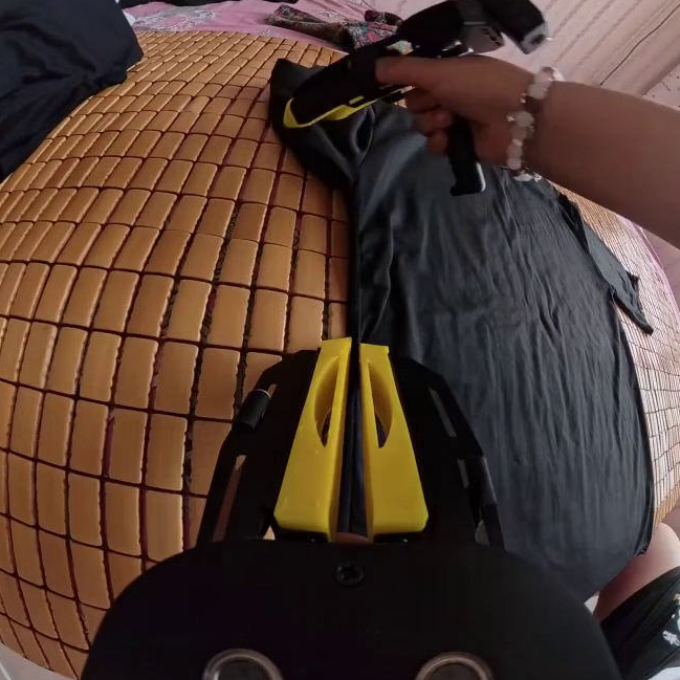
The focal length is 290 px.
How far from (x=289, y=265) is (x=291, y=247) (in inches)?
0.72

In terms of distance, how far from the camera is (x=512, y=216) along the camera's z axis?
14.14 inches

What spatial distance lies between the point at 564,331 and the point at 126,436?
43.4 cm

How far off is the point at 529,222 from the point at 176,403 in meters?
0.493

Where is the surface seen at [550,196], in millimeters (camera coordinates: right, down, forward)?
(403, -281, 439)

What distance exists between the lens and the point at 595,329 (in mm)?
333

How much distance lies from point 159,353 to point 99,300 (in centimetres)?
6.1

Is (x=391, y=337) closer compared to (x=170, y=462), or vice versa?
(x=170, y=462)

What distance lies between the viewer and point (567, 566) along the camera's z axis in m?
0.182

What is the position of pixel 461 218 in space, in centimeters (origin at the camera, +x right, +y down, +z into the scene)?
(14.0, -14.3, 30.9)

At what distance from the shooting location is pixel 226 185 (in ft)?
0.737

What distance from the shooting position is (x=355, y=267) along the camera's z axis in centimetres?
21.6

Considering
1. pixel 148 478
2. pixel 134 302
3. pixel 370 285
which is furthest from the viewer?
pixel 370 285

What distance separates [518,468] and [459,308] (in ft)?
0.491

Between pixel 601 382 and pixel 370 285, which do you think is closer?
pixel 370 285

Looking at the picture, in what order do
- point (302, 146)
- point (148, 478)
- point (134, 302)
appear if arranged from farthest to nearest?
point (302, 146)
point (134, 302)
point (148, 478)

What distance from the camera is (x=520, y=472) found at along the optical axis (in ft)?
0.674

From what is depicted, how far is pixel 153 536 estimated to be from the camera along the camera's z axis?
0.124 meters

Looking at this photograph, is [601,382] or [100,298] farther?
[601,382]

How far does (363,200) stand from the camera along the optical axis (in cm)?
24.7

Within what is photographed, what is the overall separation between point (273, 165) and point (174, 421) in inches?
9.18

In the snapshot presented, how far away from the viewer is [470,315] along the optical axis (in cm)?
24.8

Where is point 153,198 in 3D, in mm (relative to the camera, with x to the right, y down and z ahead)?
(-155, -115, 200)
